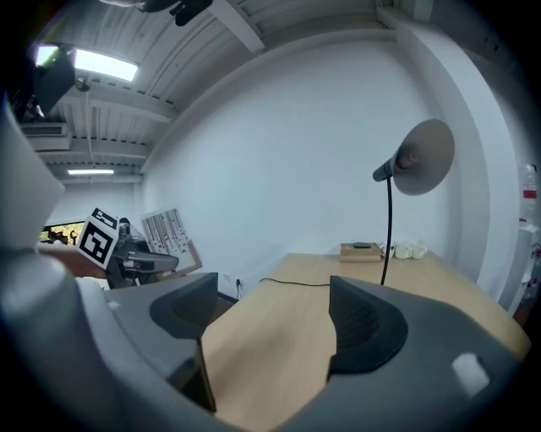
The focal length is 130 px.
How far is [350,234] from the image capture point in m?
0.730

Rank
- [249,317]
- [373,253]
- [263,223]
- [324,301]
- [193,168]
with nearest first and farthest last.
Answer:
[249,317], [324,301], [373,253], [263,223], [193,168]

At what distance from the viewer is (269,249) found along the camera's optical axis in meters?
1.027

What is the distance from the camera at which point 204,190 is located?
1.364m

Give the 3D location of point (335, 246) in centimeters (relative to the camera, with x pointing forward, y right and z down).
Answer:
(78.2, 41.7, 21.3)

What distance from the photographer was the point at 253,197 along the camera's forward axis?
1046 millimetres

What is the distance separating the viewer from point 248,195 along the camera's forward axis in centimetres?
106.3

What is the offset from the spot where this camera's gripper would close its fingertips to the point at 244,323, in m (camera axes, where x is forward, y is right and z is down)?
(0.226, -0.079, 0.296)

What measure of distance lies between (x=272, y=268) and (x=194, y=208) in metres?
1.217

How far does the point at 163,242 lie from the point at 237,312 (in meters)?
0.347

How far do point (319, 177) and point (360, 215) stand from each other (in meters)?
0.348

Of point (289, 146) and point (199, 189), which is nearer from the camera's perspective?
point (289, 146)

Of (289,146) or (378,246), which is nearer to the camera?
(378,246)

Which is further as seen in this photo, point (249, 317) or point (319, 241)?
point (319, 241)

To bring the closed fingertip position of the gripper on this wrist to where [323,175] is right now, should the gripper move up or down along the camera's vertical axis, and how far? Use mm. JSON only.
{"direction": "up", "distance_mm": 306}

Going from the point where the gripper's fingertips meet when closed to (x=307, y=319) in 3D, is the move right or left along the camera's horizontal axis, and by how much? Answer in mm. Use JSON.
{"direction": "right", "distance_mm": 117}

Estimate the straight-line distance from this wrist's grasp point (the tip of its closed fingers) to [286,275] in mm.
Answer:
585

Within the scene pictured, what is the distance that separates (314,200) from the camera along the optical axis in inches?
32.15

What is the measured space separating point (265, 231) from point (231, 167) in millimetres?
674

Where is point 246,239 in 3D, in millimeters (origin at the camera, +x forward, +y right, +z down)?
(1132, -228, 224)

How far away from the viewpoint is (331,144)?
719mm

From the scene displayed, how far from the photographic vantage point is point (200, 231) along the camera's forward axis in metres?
1.489

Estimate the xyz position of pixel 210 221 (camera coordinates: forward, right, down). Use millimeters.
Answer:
(1356, -680, 79)

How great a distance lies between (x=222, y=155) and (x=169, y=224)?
1.151 meters

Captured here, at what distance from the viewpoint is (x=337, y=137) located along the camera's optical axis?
2.280ft

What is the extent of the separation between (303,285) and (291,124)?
1.022 meters

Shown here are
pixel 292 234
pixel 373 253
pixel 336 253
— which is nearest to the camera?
pixel 373 253
